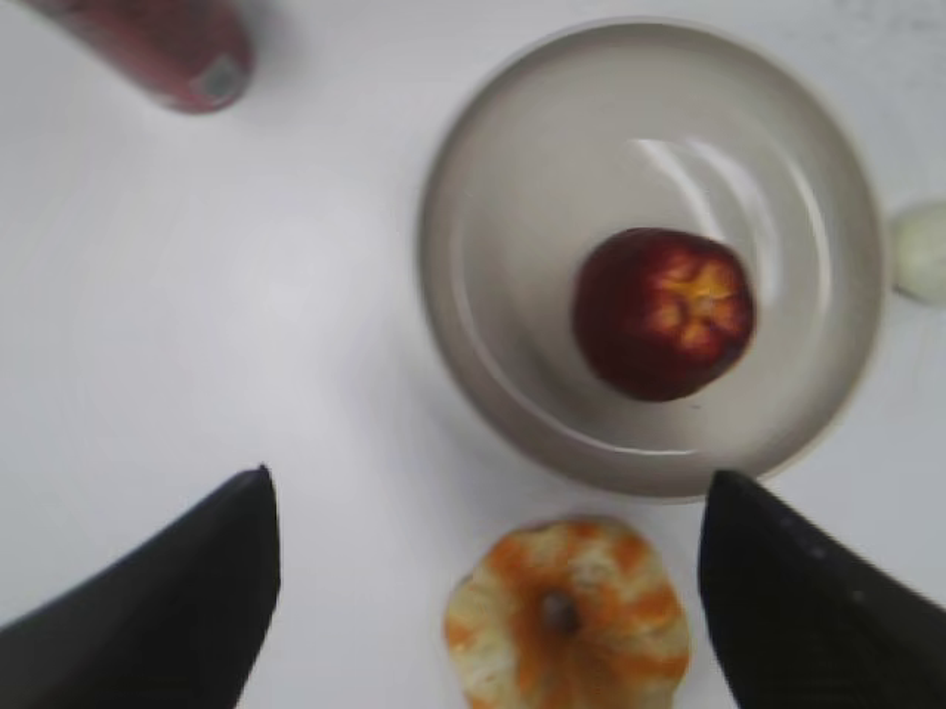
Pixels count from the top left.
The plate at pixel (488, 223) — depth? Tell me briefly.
Somewhere near 13.7in.
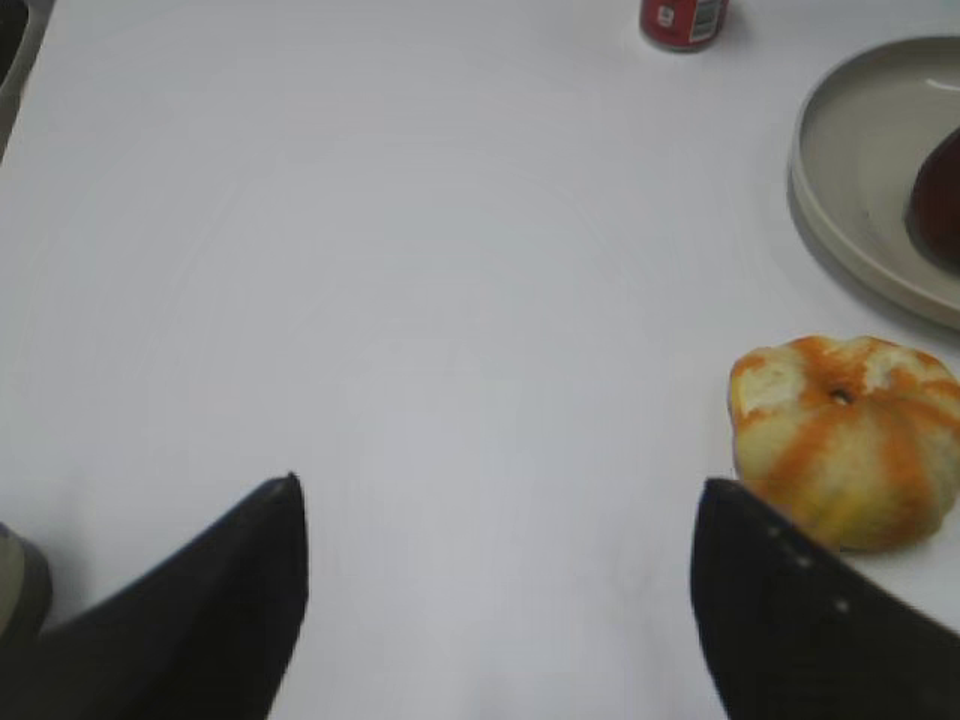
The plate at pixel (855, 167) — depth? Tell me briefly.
Somewhere near 17.3in.
